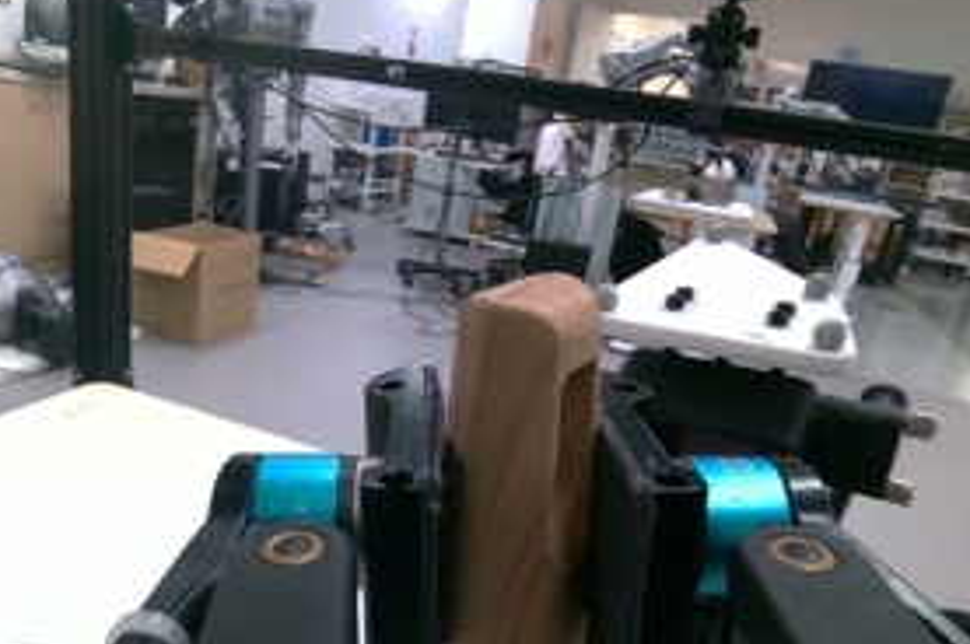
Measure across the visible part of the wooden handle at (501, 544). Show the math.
Physical size ≈ 1.5 cm
Edge pixels: (455, 541), (581, 551)
Size in the image = sqrt((581 - 455)^2 + (551 - 541)^2) = 126 px
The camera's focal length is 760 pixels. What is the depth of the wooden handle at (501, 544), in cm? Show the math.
Depth = focal length * physical size / size in the image = 760 * 1.5 / 126 = 9.0 cm
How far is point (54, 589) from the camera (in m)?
0.472
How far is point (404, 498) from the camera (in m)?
0.079
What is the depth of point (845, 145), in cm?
92.6
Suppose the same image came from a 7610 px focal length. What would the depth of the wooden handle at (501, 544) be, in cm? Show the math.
Depth = focal length * physical size / size in the image = 7610 * 1.5 / 126 = 90.6 cm
